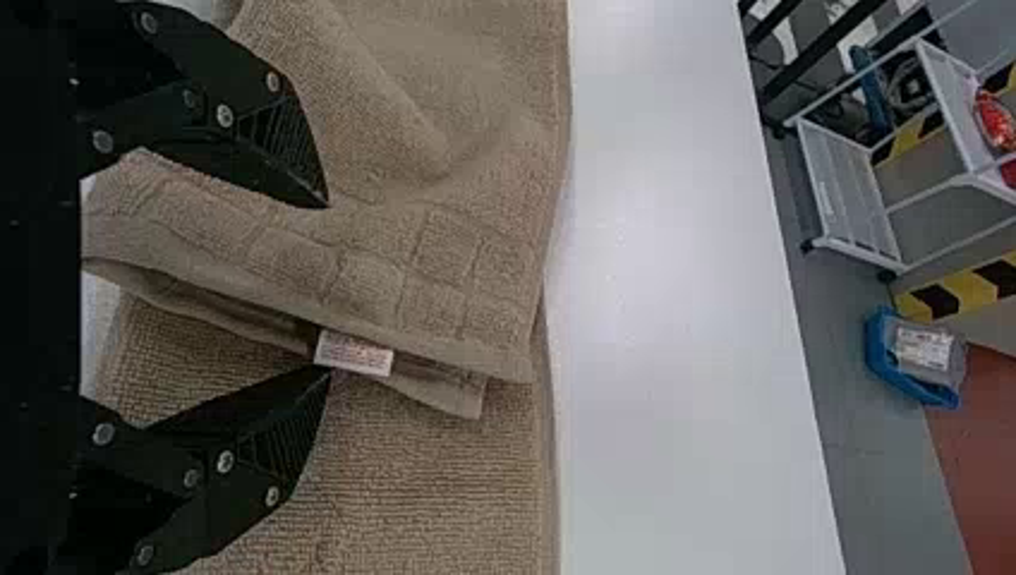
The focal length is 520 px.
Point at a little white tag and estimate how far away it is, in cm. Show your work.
Location: (343, 353)
Edge pixels: (317, 345), (392, 364)
Apparent span = √((392 - 317)² + (364 - 345)²) = 77 px
Physical span ≈ 2.7 cm
Distance from the camera = focal length × physical span / apparent span = 520 × 2.7 / 77 = 18.2 cm
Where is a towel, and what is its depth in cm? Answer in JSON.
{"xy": [427, 77], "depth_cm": 26.2}
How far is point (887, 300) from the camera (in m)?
1.837
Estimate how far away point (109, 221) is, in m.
0.163
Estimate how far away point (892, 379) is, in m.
1.615
